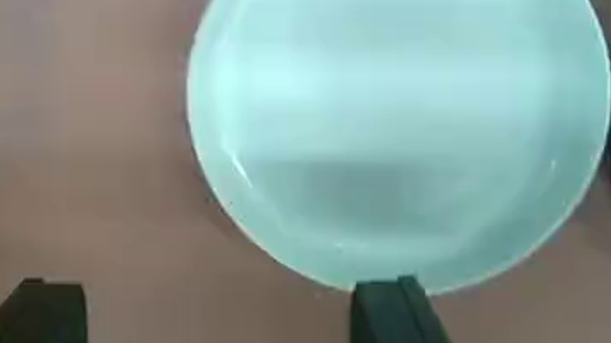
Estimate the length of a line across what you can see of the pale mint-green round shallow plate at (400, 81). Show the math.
Real size ≈ 18.8 cm
Edge pixels: (188, 78), (609, 101)
Size in the image = sqrt((609 - 188)^2 + (101 - 78)^2) = 422 px
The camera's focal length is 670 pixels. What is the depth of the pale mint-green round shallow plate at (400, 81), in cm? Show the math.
Distance = focal length * real size / size in the image = 670 * 18.8 / 422 = 29.8 cm
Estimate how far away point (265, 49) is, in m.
0.315
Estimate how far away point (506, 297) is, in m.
0.325
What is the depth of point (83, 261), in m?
0.353
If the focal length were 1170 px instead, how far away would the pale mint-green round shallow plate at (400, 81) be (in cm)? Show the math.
Distance = focal length * real size / size in the image = 1170 * 18.8 / 422 = 52.1 cm
